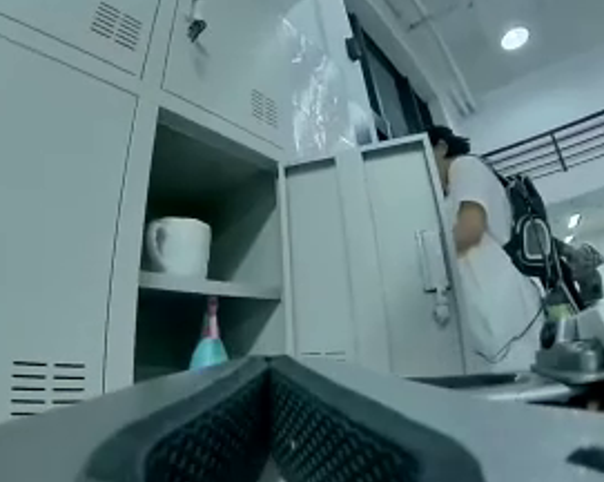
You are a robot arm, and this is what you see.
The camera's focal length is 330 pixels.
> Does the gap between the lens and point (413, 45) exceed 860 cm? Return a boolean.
false
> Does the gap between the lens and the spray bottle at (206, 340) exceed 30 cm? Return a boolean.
true
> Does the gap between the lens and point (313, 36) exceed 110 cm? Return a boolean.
true
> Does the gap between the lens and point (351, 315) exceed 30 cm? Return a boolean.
true
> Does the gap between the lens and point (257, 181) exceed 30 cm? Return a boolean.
true
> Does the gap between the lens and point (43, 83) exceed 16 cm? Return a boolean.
true
